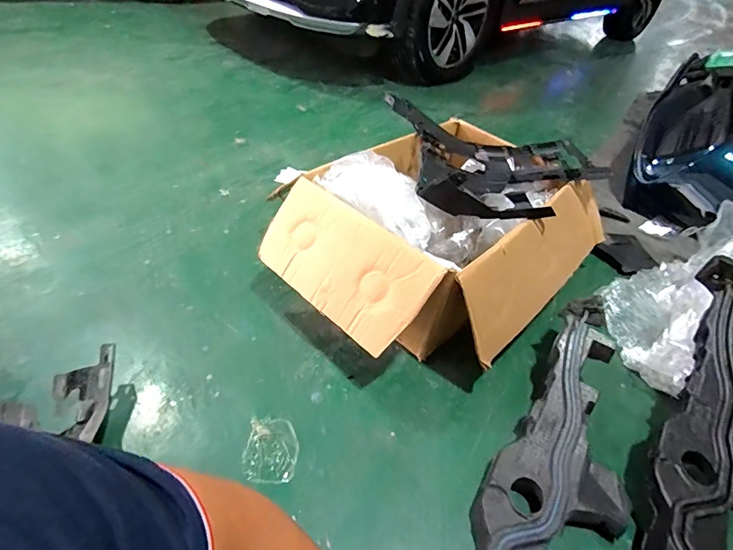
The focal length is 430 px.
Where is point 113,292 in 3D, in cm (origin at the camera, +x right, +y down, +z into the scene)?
(-64.0, 4.5, 108.4)

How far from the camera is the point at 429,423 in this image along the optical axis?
888 mm

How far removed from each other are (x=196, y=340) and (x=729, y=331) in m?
1.173

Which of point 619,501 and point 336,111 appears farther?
point 336,111

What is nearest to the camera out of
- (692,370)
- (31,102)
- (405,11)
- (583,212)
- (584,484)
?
(584,484)

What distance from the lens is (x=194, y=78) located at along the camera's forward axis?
2234mm

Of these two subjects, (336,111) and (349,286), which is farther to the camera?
(336,111)

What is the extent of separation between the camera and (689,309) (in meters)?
1.017

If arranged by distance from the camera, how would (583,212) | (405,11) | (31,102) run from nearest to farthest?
(583,212), (31,102), (405,11)

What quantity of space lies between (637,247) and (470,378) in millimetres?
880

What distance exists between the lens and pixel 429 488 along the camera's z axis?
0.778 meters

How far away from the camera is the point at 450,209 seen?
1.047 meters

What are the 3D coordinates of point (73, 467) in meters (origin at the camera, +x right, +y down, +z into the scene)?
(-0.136, 0.090, 0.199)

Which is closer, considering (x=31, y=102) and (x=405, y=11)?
(x=31, y=102)

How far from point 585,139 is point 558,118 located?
0.247 m

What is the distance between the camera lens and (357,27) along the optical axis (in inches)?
83.07

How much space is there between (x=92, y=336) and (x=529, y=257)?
1.017m

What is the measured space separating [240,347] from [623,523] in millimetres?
826

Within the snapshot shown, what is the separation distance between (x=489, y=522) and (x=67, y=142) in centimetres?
192.5

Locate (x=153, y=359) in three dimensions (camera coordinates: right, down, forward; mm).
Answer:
(-474, 188, 955)

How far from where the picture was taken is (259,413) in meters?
0.886

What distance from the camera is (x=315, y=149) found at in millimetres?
1792

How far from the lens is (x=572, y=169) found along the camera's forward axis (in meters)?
1.159
